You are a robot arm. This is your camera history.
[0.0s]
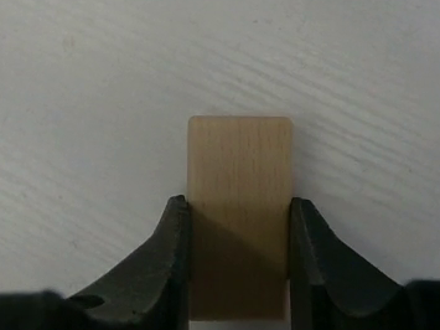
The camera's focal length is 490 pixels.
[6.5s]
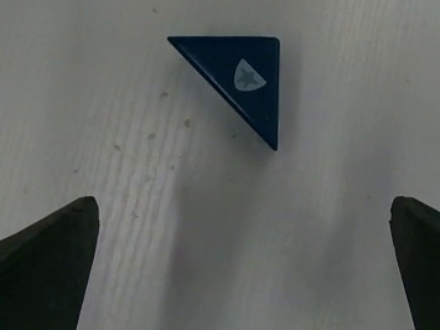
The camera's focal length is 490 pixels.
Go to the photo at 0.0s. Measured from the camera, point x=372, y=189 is 15 cm away.
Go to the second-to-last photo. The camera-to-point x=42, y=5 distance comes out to 16 cm.
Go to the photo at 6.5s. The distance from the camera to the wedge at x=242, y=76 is 17 cm.
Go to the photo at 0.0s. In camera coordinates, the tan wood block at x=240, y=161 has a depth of 14 cm.
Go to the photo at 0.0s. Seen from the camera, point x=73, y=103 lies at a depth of 16 cm.
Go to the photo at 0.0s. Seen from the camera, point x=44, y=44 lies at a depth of 16 cm.
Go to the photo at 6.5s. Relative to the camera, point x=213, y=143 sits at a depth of 20 cm.
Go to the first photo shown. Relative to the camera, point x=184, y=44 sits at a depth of 15 cm.
